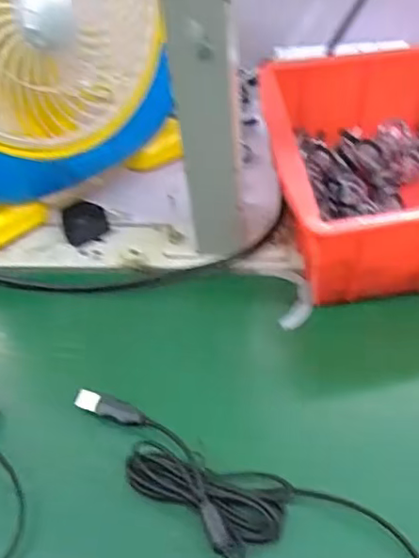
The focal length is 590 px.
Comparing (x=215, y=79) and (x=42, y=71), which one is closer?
(x=215, y=79)

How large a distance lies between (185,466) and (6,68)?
12.07 inches

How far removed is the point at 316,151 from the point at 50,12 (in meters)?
0.21

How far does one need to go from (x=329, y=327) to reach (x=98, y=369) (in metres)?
0.30

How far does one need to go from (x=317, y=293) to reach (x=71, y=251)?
0.21 m

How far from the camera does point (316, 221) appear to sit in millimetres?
382

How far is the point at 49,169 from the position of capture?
51.5cm

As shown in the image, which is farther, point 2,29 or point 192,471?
point 2,29

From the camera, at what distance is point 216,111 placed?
0.39m

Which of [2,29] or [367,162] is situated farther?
[367,162]

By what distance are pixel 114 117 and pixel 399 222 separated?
0.26 meters

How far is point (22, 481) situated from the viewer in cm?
34.6

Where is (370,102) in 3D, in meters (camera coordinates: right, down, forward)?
(0.140, -0.149, 0.530)

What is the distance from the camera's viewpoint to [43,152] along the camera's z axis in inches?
19.66

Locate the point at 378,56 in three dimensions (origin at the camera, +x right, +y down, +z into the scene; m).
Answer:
(0.143, -0.181, 0.519)

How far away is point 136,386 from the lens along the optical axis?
0.68 metres

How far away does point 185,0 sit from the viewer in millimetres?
349

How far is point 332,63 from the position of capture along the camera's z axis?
0.52 metres

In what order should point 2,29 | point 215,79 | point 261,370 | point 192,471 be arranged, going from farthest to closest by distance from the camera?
point 261,370, point 2,29, point 215,79, point 192,471

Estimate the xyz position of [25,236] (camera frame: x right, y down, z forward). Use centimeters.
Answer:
(-15.3, -3.2, 52.2)

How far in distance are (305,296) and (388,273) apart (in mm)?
62

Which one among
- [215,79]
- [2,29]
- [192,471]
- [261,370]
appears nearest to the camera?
[192,471]

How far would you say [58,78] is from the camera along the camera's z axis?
0.49m
